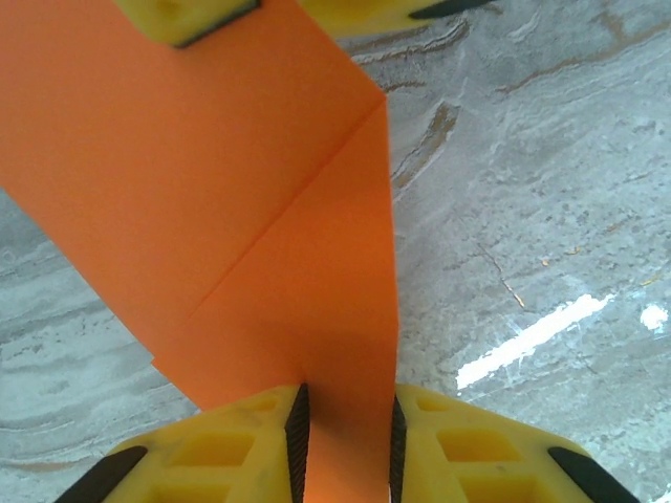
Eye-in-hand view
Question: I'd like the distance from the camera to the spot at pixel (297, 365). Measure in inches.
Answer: Along the camera's viewing axis, the spot at pixel (297, 365) is 3.6 inches out.

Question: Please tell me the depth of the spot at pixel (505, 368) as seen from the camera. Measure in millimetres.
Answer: The depth of the spot at pixel (505, 368) is 108 millimetres.

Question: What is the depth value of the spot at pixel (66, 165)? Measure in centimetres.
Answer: The distance between the lens and the spot at pixel (66, 165) is 9.5 centimetres.

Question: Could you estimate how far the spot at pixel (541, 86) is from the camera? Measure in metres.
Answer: From the lens, the spot at pixel (541, 86) is about 0.100 metres away.

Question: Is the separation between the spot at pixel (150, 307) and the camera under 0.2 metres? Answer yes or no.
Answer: yes

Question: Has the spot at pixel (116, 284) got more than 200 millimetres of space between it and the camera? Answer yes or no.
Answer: no

